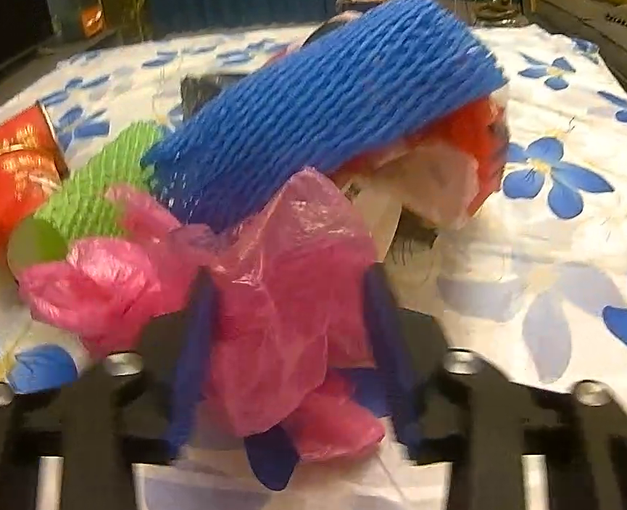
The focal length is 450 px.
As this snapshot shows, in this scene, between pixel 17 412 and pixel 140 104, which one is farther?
pixel 140 104

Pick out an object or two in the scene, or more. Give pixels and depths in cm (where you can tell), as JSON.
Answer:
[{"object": "pink plastic bag", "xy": [285, 299], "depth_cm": 12.0}, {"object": "blue foam net", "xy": [330, 102]}]

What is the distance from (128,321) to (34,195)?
4.72 inches

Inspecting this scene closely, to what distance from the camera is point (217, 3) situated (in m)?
2.813

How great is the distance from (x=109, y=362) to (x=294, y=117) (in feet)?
0.409

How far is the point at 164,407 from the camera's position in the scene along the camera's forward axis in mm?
75

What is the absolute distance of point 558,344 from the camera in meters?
0.181

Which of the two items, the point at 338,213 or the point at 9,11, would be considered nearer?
the point at 338,213

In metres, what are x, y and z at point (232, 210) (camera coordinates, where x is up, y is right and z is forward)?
(0.019, -0.035, 0.189)

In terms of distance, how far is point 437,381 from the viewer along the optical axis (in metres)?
0.081

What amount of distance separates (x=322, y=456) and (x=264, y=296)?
0.230 ft

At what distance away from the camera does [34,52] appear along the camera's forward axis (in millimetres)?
1542

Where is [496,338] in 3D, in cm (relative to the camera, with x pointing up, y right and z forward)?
(-4.0, 8.2, 18.9)

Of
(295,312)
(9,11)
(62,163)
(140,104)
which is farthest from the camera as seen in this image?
(9,11)

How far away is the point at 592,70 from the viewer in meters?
0.420

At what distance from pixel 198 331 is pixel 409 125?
11.5 cm

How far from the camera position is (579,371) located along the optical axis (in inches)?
6.63

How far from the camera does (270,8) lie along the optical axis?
282.8cm
